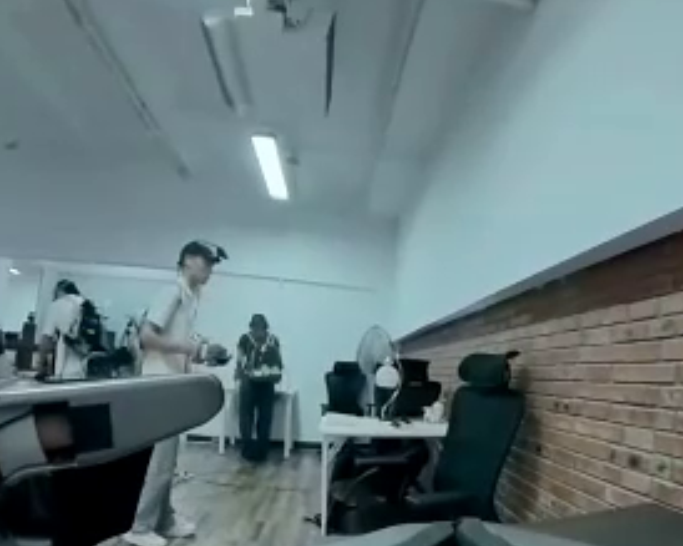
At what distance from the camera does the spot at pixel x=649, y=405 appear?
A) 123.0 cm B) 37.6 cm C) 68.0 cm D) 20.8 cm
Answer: C
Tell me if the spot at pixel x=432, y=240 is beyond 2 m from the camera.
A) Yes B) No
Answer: A
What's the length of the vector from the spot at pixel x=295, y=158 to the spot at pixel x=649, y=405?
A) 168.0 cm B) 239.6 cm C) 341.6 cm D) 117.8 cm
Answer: C
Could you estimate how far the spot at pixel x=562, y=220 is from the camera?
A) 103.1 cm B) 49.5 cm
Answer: A
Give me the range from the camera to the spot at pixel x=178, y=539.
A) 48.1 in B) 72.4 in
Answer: B
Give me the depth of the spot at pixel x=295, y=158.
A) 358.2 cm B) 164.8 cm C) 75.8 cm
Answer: A
